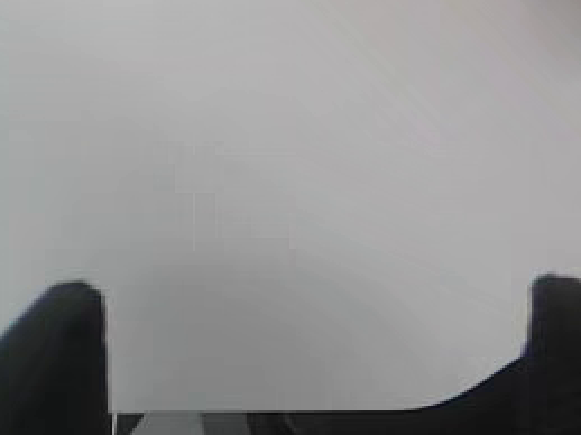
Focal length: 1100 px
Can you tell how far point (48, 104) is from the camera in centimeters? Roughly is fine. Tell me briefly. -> 33 centimeters, roughly.
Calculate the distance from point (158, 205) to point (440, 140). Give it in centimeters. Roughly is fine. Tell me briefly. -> Just about 9 centimeters.
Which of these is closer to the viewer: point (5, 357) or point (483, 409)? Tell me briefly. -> Closer: point (5, 357)
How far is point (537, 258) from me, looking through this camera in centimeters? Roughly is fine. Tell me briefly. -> About 37 centimeters.
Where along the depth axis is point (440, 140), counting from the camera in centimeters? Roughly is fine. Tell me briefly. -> Looks like 36 centimeters.
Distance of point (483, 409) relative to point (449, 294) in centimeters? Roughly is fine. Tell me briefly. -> Approximately 5 centimeters.
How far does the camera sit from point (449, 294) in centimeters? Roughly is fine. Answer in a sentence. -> I'd estimate 37 centimeters.
